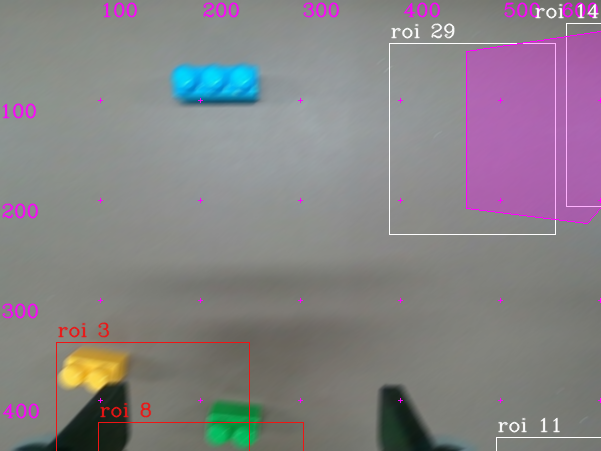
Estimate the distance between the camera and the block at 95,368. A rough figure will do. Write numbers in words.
Fifty-one centimetres
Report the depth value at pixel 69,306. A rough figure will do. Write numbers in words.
Fifty-four centimetres
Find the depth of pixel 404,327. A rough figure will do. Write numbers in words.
Fifty-six centimetres
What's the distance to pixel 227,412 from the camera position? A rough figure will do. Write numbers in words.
Fifty-three centimetres
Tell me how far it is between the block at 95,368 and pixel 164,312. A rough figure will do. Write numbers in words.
Ten centimetres
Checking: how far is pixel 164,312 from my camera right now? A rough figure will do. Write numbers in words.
Fifty-four centimetres
